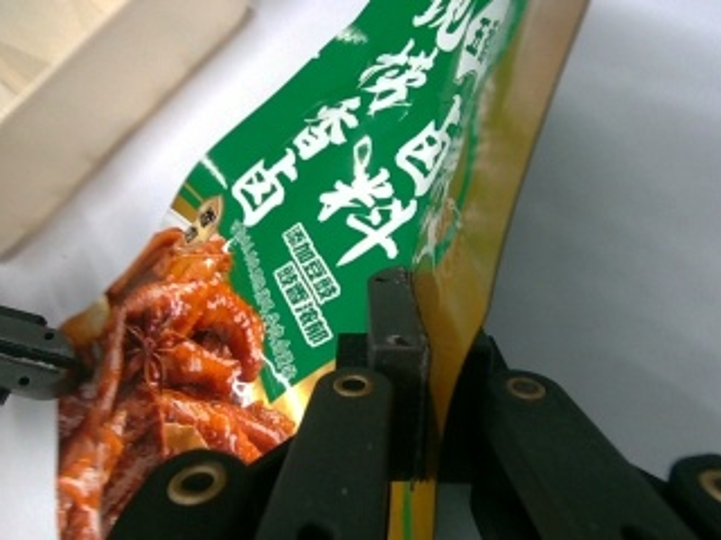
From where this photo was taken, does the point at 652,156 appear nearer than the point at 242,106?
Yes

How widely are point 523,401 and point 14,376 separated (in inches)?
6.80

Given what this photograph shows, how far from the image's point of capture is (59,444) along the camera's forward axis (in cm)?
17.2

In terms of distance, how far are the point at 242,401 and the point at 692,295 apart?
0.12 m

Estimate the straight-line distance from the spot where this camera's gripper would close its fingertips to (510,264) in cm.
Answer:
4.2

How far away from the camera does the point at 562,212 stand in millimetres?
137

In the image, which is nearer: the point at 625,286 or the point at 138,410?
the point at 625,286

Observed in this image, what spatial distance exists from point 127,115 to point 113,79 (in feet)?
0.07

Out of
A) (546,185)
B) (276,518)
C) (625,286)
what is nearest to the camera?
(276,518)

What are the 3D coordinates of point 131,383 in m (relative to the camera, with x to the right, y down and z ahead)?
(-0.075, 0.037, 0.160)

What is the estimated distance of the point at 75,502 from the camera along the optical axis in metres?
0.15

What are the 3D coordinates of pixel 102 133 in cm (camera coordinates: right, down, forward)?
(-13.9, -7.4, 26.2)

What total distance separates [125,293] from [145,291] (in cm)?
1.5

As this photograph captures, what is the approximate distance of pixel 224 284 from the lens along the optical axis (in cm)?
16.5

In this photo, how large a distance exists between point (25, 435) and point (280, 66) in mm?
199

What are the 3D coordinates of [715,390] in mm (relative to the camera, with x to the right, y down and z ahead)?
(74, 25, 102)

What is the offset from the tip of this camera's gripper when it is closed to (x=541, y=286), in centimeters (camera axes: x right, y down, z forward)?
(3.9, -0.2, 1.7)

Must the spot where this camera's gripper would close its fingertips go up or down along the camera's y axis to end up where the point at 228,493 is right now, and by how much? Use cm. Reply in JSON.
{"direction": "down", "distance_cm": 1.8}

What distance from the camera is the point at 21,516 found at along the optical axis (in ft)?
0.56

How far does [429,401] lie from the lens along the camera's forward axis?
0.08 metres

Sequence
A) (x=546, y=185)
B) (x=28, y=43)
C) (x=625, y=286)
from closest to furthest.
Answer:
(x=625, y=286) < (x=546, y=185) < (x=28, y=43)

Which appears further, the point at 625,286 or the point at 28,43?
the point at 28,43

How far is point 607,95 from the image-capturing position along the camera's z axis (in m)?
0.15

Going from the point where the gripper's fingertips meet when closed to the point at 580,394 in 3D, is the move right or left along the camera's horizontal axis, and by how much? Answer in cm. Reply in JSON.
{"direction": "right", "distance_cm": 4.2}

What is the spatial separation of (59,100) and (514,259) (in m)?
0.23

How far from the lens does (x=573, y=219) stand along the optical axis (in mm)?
135

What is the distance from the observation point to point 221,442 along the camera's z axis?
135mm
